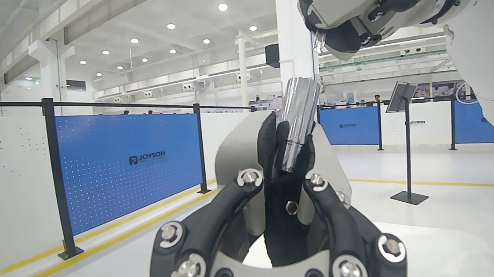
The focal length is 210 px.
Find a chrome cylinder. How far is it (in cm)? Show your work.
Pixel: (302, 91)
Opposite edges: (284, 171), (305, 77)
Span in the image = sqrt((305 - 284)^2 + (171 - 77)^2) = 96 px
Real span: about 5.1 cm
Depth = focal length * real span / span in the image = 210 * 5.1 / 96 = 11.2 cm
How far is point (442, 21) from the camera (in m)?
0.210
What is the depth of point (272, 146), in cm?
11.3
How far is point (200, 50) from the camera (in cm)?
602.0
